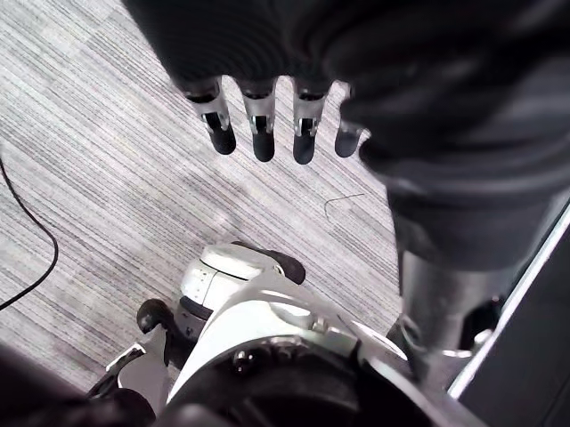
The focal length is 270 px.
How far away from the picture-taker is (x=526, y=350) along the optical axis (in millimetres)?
582

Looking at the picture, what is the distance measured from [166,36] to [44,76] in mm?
695

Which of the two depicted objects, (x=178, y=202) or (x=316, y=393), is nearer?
(x=316, y=393)

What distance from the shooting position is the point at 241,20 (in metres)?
0.07

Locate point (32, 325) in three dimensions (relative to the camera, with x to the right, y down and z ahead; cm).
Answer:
(-51.3, 20.5, 52.9)

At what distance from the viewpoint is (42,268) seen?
533 mm

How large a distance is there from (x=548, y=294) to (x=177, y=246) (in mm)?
817

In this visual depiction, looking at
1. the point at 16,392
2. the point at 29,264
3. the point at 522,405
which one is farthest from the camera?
the point at 522,405

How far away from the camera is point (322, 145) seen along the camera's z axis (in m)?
0.64

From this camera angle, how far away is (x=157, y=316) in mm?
531

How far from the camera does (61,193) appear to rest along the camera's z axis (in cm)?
54.0

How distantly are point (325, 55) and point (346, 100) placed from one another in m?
0.01

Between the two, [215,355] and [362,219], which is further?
[362,219]

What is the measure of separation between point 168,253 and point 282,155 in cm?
33.0

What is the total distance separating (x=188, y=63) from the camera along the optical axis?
8.6 centimetres

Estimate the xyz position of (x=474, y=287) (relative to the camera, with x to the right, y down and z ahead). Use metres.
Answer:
(0.046, 0.017, 0.069)

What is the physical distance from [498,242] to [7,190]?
76.3 cm

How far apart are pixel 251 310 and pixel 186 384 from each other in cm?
4.2

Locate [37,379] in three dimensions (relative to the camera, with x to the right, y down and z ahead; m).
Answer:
(-0.204, 0.127, 0.213)

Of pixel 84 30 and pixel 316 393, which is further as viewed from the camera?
pixel 84 30

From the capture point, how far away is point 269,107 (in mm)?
151

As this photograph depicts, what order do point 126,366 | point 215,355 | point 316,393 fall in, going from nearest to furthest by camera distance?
point 316,393
point 215,355
point 126,366

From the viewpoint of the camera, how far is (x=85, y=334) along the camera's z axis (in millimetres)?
545
